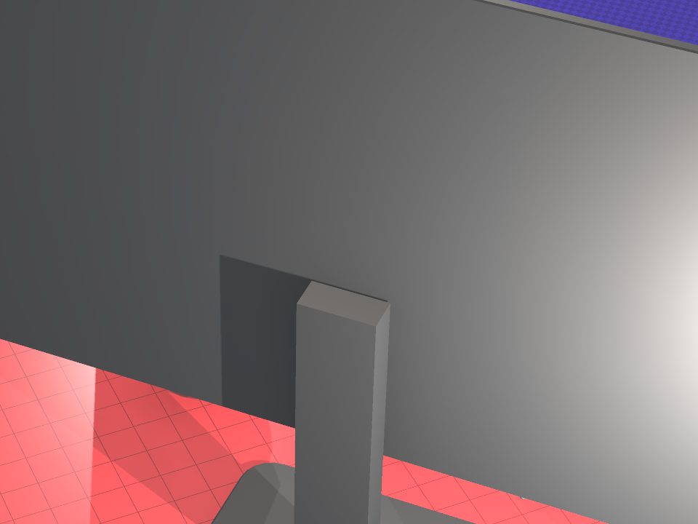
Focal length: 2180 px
The photo places point (x=114, y=177) at a depth of 1.43 meters.
Seen from the camera, point (x=459, y=516) lies at a depth of 1.65 meters.
Straight-line distance, point (x=153, y=352) to point (x=114, y=177): 0.15 meters.
Point (x=363, y=100) is at a depth of 1.32 meters.
The estimated depth of point (x=153, y=352) from the camera is 1.52 meters.
As the crow flies, point (x=533, y=119) to point (x=464, y=475) is 0.30 meters.
Out of point (x=464, y=475) and point (x=533, y=119), closest to the camera is point (x=533, y=119).
